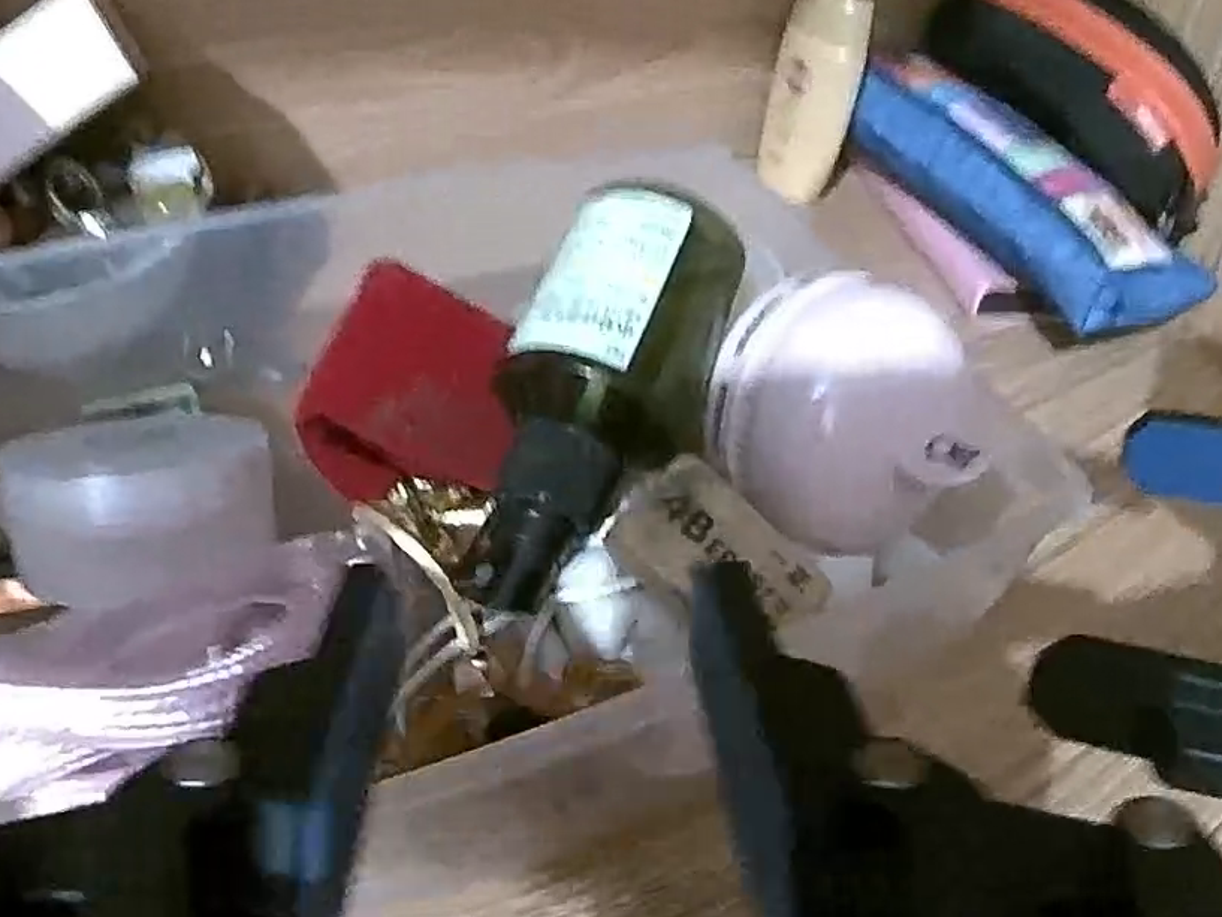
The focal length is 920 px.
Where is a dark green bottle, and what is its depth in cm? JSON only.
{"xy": [611, 352], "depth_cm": 17.3}
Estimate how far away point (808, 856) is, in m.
0.071
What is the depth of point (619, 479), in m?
0.175
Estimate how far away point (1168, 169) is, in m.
0.316
